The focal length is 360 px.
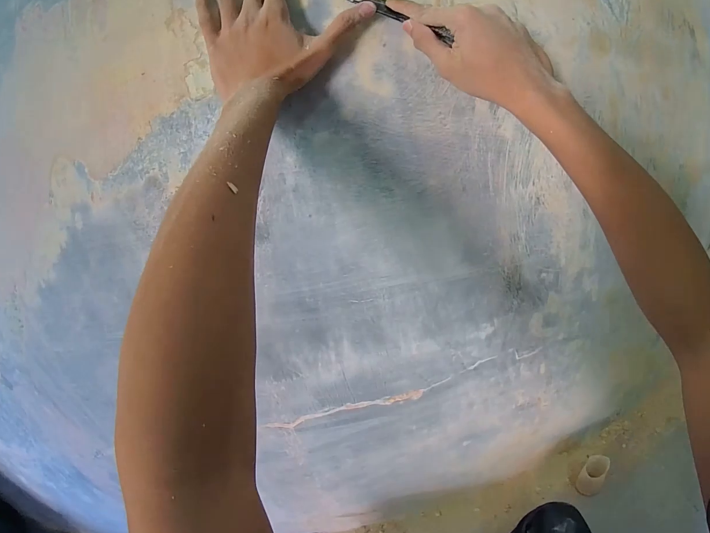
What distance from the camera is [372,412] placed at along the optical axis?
0.501 m

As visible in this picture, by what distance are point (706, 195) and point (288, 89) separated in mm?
752

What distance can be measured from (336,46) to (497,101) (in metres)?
0.148

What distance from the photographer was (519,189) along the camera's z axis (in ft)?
1.243

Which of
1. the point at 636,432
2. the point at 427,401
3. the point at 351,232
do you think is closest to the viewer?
the point at 351,232

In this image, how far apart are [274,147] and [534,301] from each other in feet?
1.274

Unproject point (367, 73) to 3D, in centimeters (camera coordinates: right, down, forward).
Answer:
(0.6, -18.5, 30.6)

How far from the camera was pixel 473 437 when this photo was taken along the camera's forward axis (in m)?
0.573

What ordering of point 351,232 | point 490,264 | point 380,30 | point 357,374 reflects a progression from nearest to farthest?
point 380,30 < point 351,232 < point 490,264 < point 357,374

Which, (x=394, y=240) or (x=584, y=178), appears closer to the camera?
(x=584, y=178)

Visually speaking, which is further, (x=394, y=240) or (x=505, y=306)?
(x=505, y=306)

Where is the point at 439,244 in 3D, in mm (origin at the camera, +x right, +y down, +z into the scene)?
(96, -25, 396)

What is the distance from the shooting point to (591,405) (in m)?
0.621

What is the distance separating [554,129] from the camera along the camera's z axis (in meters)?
0.219

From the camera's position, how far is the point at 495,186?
37.3 cm

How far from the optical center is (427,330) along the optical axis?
1.458 ft

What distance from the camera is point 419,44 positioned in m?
0.255

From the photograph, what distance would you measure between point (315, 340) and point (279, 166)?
20.9cm

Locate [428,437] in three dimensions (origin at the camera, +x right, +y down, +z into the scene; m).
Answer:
(0.118, 0.293, 0.551)

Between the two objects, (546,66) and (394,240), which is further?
(394,240)

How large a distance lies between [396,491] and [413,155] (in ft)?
2.053

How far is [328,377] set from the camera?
45.4 cm

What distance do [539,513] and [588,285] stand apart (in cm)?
43.4
